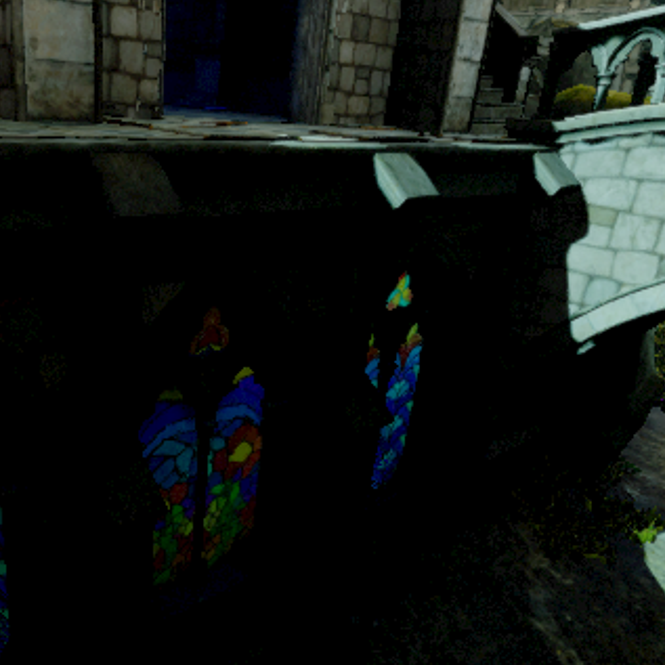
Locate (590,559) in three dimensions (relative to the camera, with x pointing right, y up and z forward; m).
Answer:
(3.85, -3.54, 11.02)

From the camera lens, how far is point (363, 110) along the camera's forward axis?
1086 cm

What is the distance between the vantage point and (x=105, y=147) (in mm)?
4536

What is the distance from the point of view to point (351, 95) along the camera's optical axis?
1053cm

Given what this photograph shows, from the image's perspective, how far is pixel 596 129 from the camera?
934 cm

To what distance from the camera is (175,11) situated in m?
14.4

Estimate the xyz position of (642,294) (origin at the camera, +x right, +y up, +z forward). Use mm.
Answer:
(3798, 443, 9366)

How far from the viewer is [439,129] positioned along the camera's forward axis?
35.0 feet

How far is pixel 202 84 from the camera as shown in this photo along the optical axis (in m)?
13.2

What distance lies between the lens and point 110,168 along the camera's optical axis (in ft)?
14.7

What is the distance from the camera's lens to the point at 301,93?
1005 cm
